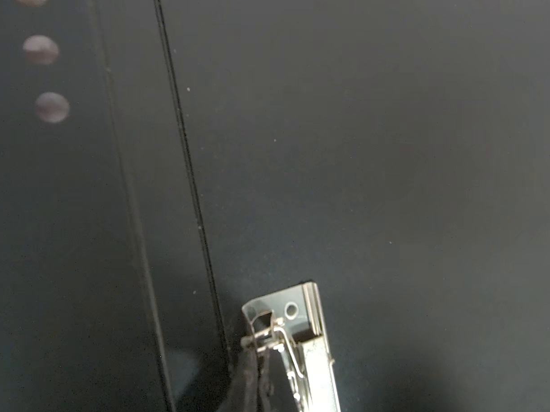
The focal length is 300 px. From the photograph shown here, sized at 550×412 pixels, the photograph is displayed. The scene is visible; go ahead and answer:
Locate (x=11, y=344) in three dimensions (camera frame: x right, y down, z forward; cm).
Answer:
(-6.5, 3.2, 7.3)

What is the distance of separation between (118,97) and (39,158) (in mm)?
26

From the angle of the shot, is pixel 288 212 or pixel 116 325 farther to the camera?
pixel 288 212

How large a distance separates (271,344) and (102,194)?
6.9 cm

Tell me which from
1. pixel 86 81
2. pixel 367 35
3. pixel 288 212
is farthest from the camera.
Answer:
pixel 367 35

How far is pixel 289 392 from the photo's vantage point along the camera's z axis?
76mm

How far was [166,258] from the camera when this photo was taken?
0.298 feet

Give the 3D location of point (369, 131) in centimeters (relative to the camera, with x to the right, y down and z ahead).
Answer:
(4.0, -3.0, 12.9)

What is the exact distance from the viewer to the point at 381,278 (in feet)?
0.41

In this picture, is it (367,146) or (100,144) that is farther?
(367,146)

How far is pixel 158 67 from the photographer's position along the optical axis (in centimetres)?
9.3

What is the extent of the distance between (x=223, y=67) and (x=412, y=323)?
122 mm

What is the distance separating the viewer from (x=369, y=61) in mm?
132

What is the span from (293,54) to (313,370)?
109 mm

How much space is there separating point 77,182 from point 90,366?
0.05 m

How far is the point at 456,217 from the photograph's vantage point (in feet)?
0.48

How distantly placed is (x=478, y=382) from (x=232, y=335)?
0.402ft

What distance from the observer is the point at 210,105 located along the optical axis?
0.329ft

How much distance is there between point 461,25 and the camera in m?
0.16

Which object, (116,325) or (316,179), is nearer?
(116,325)

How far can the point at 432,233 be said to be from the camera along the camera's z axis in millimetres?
139

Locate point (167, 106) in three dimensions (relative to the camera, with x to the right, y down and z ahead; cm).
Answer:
(-3.4, -2.9, 9.3)

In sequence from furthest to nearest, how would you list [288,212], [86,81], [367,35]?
[367,35], [288,212], [86,81]
